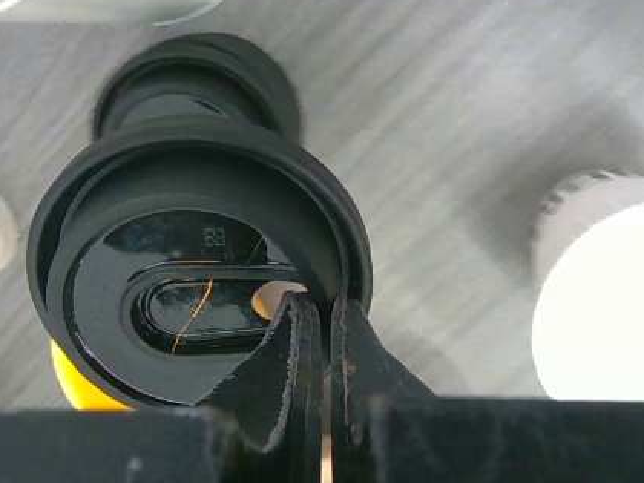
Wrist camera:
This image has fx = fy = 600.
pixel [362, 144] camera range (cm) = 29.2
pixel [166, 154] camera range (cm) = 14.1
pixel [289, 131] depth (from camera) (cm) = 28.1
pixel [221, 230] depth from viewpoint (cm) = 14.3
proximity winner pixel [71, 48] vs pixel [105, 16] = pixel [105, 16]
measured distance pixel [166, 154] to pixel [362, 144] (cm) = 16.4
